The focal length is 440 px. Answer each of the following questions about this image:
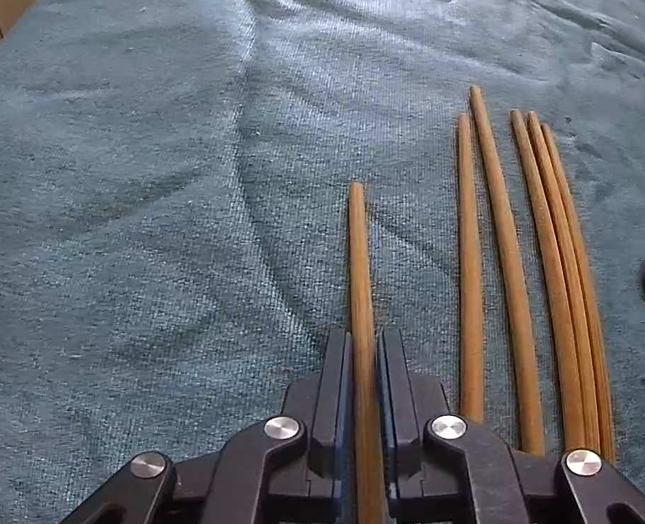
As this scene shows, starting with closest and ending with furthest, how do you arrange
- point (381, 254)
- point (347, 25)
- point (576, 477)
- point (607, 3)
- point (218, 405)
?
point (576, 477) → point (218, 405) → point (381, 254) → point (347, 25) → point (607, 3)

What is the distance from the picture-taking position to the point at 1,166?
0.13 meters

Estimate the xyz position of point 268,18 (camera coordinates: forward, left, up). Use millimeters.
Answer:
(188, 29, 118)

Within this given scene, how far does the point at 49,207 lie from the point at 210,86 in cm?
8.0

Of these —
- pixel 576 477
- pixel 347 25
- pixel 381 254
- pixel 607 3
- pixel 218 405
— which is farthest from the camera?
pixel 607 3

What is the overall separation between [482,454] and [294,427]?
37mm

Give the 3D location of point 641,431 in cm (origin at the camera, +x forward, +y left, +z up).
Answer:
(13.2, -12.7, -7.3)

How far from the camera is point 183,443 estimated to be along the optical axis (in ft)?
0.36

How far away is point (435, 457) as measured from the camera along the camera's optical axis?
76mm

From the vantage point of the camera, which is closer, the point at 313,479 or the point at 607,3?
the point at 313,479

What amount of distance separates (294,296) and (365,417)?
0.140 ft

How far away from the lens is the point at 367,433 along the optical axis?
0.390ft

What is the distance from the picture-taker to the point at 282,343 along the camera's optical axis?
0.13 meters

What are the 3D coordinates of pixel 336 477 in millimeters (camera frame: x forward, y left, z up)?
(75, -2, -41)

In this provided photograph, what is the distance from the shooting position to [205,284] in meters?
0.13

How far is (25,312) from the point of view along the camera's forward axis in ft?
0.38

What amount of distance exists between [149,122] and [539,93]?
0.640ft

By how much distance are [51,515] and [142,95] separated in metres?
0.15

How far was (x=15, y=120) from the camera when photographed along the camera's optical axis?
0.14 meters

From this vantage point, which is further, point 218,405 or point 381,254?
point 381,254

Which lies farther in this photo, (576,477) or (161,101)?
(161,101)

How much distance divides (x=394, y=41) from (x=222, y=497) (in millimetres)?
207

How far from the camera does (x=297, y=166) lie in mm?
155
